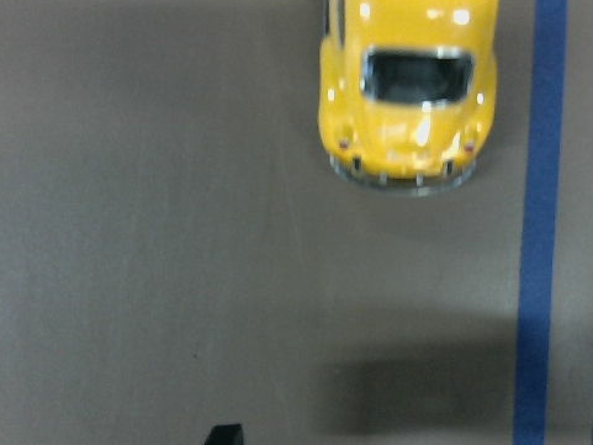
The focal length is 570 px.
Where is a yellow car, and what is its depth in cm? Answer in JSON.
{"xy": [408, 68], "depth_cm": 13.5}
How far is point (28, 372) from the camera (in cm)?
17.0
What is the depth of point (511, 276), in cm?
18.1
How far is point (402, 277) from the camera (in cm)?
17.8
